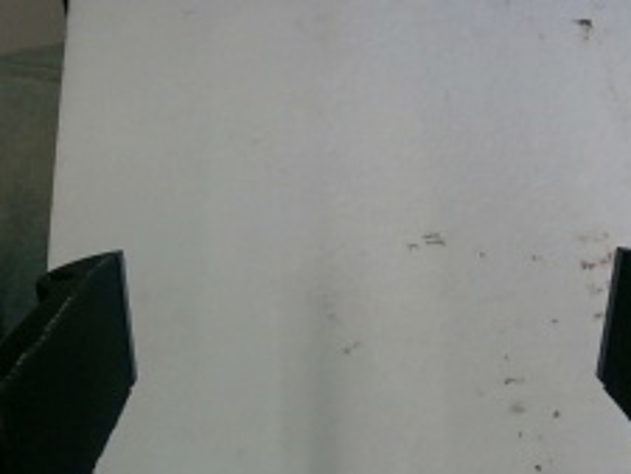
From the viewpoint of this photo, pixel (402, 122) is 0.285 m away.
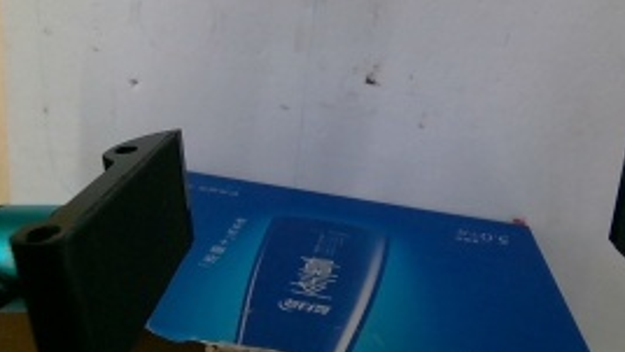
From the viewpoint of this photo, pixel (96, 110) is 0.355 m away.
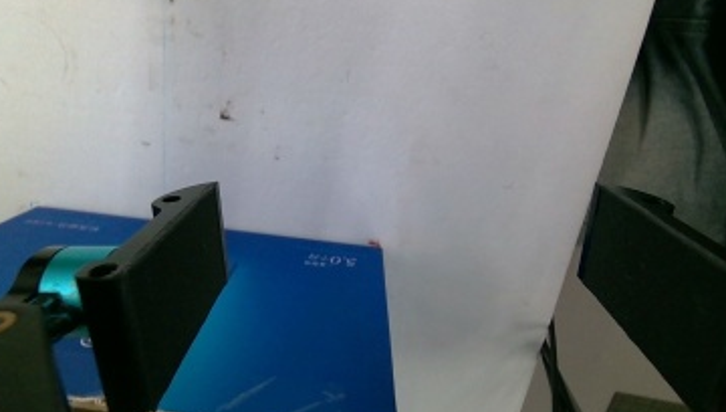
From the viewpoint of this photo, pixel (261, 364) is 0.193 m away.
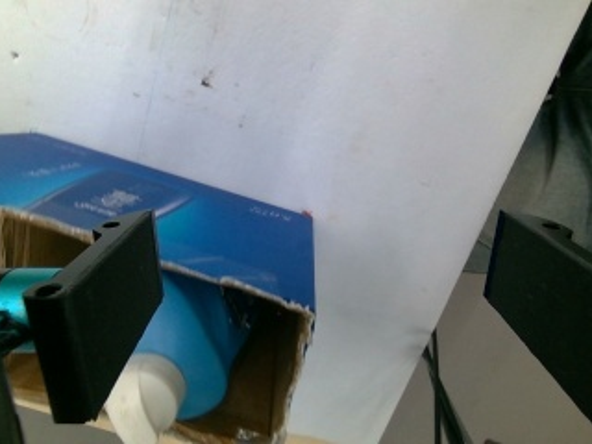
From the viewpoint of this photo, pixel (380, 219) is 0.348 m away.
